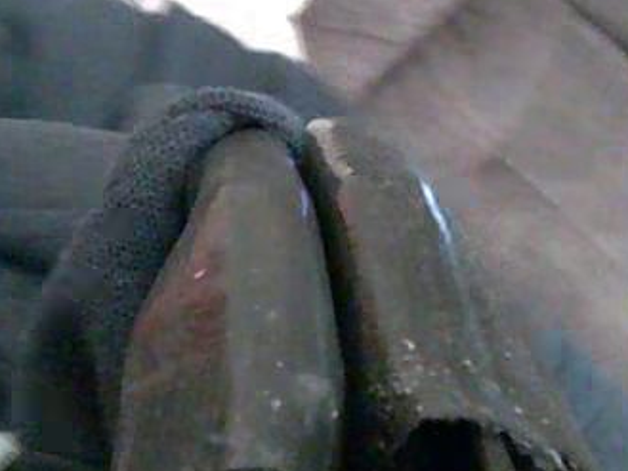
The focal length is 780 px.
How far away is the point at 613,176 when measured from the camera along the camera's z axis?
0.905m

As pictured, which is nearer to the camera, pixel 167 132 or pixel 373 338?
pixel 373 338

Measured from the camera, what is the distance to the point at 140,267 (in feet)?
0.283

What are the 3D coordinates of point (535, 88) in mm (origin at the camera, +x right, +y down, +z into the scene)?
(247, -167, 912)

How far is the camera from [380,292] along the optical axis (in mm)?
64

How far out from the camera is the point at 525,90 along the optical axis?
35.88 inches

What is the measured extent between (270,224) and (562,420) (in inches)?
1.09

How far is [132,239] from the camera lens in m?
0.085

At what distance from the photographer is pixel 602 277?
2.963 feet

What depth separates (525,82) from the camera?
0.912 meters

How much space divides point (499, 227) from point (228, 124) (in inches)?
33.42

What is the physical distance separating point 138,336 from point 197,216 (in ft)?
0.042

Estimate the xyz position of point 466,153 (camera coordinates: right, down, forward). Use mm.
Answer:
(170, -94, 912)

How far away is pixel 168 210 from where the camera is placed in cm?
8.5

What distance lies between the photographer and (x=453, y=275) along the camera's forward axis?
68 mm

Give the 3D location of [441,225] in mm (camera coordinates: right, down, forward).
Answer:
(12, -1, 75)

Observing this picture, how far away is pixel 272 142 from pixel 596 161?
0.879 m

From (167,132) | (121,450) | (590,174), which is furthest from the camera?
(590,174)

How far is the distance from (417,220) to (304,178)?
2.0 centimetres

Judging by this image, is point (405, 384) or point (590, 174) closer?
point (405, 384)

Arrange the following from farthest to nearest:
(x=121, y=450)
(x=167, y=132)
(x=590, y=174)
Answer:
(x=590, y=174) → (x=167, y=132) → (x=121, y=450)

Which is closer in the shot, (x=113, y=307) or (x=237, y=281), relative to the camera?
(x=237, y=281)

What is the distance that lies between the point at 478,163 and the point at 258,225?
869 mm
